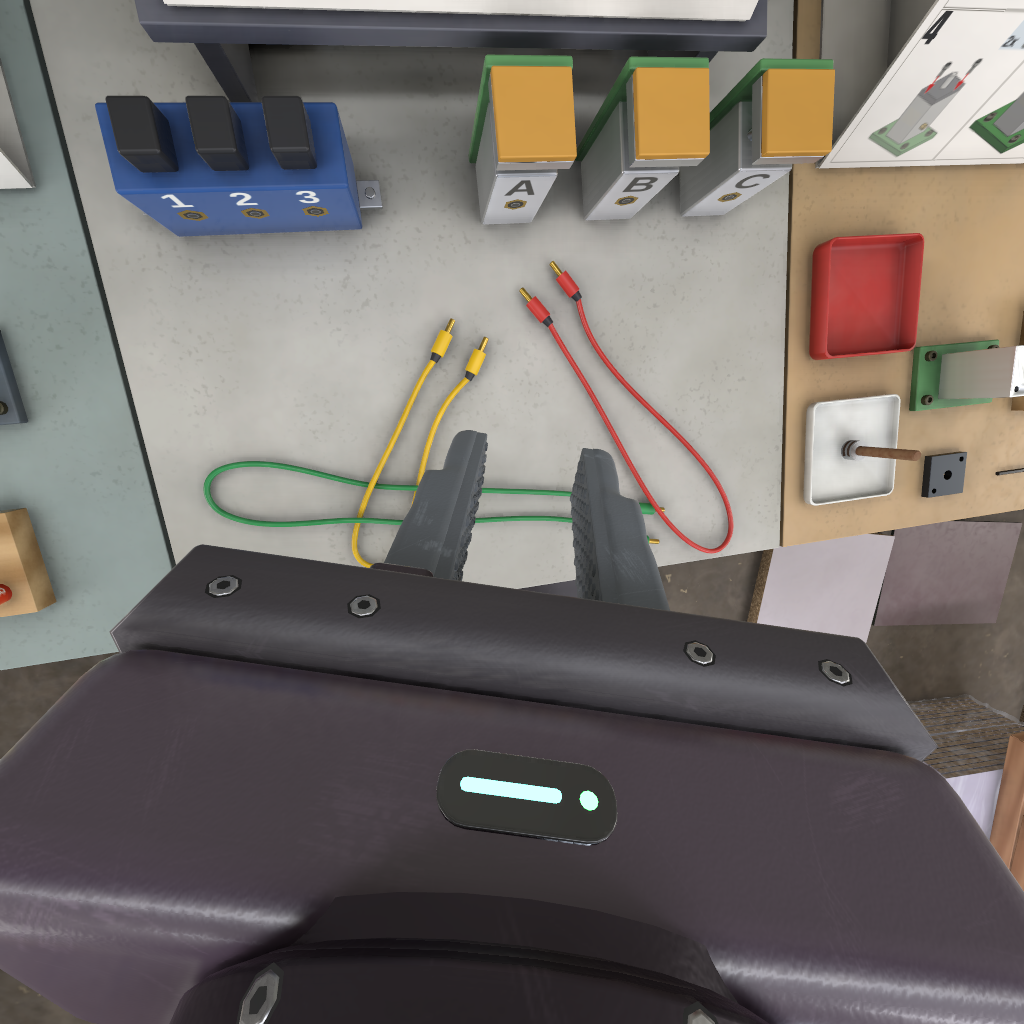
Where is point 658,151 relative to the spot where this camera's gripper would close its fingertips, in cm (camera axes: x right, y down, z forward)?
(10.8, -26.5, 21.2)

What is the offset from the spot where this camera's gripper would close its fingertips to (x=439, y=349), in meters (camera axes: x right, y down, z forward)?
(-0.081, -0.153, 0.335)

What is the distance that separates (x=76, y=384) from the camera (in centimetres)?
46.1

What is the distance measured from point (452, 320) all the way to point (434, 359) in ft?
0.146

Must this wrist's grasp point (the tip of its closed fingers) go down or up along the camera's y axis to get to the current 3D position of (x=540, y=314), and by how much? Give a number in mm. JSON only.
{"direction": "up", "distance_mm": 193}

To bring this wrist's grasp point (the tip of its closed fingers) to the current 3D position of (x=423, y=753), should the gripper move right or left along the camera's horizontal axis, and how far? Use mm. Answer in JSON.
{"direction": "left", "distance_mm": 16}

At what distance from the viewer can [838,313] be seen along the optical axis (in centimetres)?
58.0

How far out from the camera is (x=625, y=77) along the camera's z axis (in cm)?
37.4

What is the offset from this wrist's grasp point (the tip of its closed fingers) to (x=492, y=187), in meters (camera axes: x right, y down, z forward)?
(-0.023, -0.264, 0.252)

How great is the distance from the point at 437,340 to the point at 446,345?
1.0 centimetres

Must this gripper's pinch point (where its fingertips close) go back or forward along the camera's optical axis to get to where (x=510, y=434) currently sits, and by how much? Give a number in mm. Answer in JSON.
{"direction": "forward", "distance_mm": 381}

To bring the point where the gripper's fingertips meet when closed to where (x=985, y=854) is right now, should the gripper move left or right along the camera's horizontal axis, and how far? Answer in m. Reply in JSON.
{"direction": "right", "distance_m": 0.045}

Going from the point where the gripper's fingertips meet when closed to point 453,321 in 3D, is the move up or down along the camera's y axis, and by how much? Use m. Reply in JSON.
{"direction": "up", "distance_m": 0.183}

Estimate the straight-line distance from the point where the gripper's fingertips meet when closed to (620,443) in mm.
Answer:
417

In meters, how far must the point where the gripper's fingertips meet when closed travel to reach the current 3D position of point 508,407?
0.388

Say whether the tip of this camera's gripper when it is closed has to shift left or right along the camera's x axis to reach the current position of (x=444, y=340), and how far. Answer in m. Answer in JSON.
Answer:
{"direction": "left", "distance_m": 0.076}

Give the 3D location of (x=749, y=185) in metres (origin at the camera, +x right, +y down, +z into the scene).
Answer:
(0.227, -0.312, 0.461)

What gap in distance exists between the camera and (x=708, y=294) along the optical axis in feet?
1.810

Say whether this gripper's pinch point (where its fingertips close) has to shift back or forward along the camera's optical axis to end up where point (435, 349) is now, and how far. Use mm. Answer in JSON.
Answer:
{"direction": "forward", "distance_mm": 335}
